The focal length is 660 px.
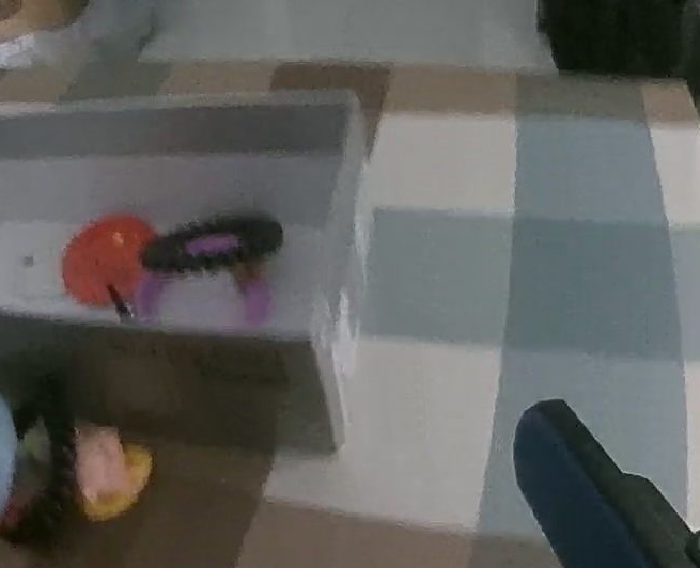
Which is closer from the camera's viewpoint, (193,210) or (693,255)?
(693,255)

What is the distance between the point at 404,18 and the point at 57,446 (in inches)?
45.54

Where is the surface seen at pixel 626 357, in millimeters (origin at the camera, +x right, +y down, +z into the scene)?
(92, 26, 205)

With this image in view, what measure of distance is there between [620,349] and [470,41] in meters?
1.004

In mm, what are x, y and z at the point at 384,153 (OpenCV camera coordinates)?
(16, -57, 285)

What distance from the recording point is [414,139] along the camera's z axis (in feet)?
0.949

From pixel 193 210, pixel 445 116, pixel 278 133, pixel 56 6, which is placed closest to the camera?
pixel 278 133

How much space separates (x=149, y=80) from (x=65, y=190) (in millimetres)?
118

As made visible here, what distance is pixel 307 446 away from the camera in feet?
0.635

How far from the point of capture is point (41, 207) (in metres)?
0.268

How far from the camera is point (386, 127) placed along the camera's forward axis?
297 mm

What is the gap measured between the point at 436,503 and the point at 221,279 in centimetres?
11.6

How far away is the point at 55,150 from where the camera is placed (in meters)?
0.245

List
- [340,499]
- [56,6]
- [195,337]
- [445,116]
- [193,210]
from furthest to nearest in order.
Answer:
[56,6]
[445,116]
[193,210]
[340,499]
[195,337]

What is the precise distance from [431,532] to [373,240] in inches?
4.56

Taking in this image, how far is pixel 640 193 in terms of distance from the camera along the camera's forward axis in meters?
0.250

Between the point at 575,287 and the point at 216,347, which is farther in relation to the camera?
the point at 575,287

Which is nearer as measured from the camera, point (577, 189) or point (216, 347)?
point (216, 347)

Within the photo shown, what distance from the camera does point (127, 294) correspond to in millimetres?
238

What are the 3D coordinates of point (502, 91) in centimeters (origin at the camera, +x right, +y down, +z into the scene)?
(7.6, -9.0, 30.3)

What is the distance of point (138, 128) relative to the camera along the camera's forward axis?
0.231 meters

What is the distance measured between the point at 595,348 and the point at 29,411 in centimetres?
18.7

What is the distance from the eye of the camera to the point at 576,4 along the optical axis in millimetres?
450
